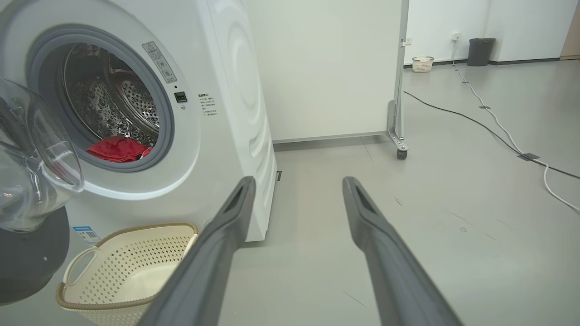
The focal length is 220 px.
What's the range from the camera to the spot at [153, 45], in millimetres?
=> Around 399 mm
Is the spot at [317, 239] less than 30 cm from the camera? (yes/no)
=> No
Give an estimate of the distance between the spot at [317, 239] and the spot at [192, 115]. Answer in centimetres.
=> Around 47.6 cm
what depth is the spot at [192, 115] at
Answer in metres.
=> Around 0.474 m
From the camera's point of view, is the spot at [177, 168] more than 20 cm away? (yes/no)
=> Yes
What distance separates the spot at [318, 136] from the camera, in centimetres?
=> Around 111.3 cm
